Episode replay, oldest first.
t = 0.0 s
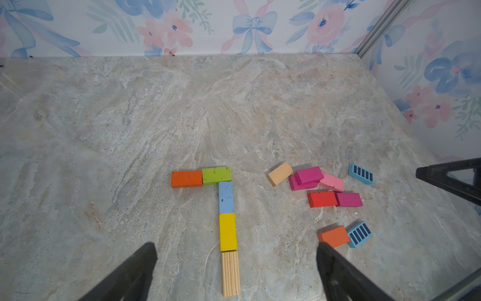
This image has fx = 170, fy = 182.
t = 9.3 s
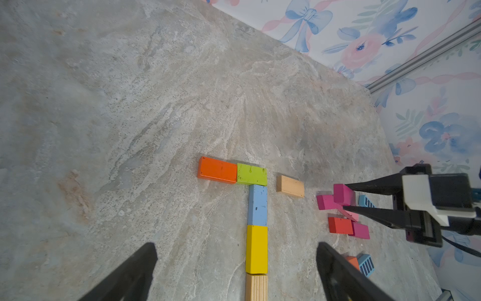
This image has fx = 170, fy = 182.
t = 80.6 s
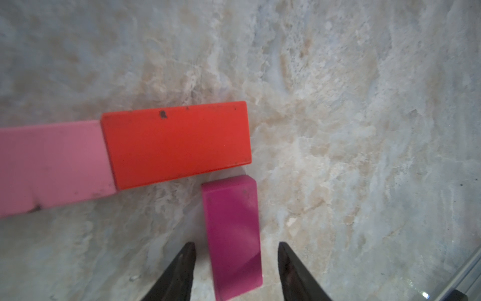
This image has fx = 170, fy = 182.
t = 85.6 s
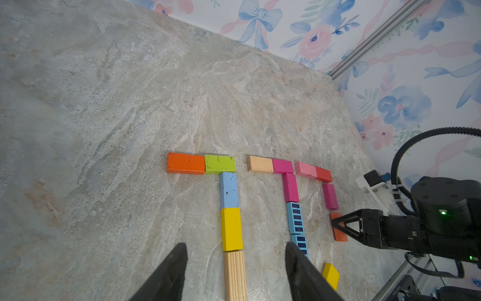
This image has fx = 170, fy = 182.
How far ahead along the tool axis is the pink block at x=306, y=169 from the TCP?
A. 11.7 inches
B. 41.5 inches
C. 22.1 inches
A.
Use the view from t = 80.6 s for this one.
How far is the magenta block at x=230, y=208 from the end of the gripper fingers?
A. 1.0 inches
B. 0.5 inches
A.
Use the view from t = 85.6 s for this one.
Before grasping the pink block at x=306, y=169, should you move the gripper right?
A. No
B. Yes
B.
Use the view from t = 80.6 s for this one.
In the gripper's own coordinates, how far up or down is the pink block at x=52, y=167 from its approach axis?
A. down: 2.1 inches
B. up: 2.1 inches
B.
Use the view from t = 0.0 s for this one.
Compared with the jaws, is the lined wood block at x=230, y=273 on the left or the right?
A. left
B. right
A.
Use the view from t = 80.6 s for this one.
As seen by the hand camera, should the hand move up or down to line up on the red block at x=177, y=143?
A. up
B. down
A.
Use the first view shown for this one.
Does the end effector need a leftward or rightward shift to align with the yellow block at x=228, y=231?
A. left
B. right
A.
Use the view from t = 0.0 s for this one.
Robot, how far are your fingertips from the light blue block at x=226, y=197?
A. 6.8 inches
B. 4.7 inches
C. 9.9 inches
C.
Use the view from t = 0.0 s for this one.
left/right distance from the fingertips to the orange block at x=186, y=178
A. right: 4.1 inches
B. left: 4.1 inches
B.
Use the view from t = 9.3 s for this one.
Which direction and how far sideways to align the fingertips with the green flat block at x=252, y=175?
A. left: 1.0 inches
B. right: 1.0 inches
B.
